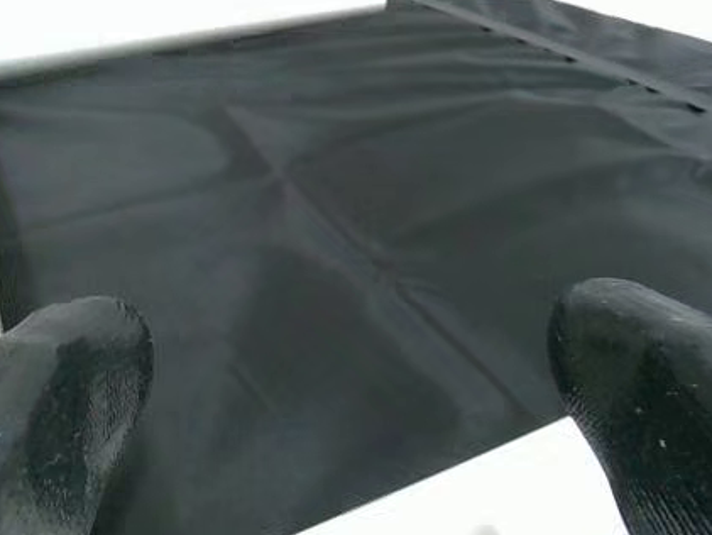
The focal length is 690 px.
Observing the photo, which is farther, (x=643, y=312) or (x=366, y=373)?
(x=366, y=373)

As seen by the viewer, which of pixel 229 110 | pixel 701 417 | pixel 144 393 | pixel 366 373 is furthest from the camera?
pixel 229 110

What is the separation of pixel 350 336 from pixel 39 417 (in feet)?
0.714

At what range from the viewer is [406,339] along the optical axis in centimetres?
27.7

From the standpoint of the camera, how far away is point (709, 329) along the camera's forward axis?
77 mm

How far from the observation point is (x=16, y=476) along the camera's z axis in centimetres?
5.8

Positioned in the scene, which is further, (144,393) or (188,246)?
(188,246)

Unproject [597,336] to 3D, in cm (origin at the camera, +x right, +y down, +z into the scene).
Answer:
(3.0, 0.9, 8.9)

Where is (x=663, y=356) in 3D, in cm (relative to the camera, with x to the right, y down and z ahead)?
(3.2, 0.9, 7.5)

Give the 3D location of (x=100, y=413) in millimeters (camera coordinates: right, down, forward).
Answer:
(-30, 17, 78)

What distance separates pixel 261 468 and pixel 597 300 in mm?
153

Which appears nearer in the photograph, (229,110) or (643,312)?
(643,312)

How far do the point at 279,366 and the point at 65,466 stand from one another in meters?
0.195

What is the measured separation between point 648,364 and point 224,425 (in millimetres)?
180

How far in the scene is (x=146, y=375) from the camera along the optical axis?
0.326ft

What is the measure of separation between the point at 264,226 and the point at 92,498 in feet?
0.883

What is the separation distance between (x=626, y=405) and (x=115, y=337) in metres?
0.062

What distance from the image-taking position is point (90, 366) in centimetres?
7.6

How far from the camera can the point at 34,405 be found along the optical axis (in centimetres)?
6.3

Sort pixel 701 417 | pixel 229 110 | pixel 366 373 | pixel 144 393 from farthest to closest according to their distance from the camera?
1. pixel 229 110
2. pixel 366 373
3. pixel 144 393
4. pixel 701 417

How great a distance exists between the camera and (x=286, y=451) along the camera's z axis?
226mm

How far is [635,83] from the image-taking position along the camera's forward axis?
1.768 ft

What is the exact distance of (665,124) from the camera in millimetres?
467
